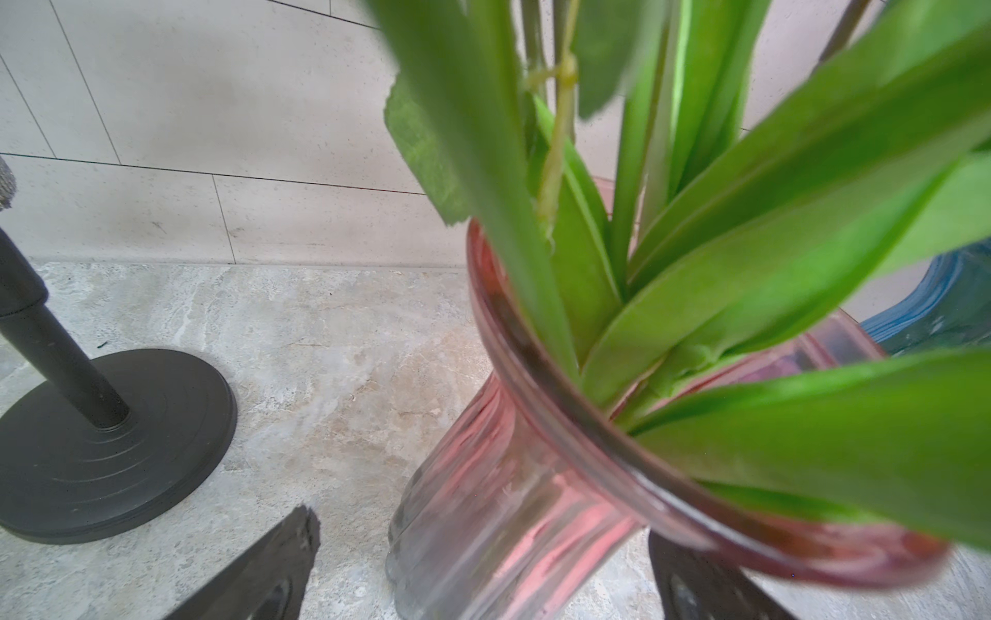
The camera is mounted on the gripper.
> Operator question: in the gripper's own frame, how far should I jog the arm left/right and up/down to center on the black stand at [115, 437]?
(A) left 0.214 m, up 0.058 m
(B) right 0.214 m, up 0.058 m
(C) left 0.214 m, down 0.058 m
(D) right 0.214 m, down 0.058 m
(C)
